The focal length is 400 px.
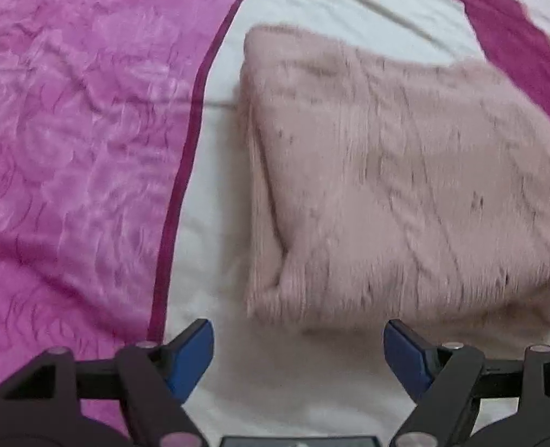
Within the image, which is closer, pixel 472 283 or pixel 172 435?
pixel 172 435

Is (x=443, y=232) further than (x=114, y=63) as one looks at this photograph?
No

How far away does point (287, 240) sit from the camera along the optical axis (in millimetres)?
175

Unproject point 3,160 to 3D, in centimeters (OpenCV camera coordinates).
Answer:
(-18.3, -4.2, 22.4)

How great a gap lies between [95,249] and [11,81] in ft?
0.603

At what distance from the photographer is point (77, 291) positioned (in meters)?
0.197

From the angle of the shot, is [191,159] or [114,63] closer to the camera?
[191,159]

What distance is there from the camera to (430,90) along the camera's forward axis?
0.833 feet

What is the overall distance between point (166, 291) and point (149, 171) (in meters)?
0.078

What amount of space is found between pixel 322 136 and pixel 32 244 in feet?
0.562

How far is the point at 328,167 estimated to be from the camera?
0.193 meters

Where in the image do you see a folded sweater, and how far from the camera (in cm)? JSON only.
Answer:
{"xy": [407, 187], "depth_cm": 20.3}

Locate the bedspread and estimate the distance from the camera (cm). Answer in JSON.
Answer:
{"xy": [21, 165], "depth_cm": 22.4}

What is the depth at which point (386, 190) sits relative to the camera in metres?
0.201

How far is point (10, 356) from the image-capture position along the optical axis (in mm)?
154

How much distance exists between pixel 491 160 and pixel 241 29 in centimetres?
25.6

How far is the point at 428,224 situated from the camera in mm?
192

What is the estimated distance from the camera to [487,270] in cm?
17.5

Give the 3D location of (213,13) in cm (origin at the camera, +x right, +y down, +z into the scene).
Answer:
(-6.4, -21.1, 36.4)
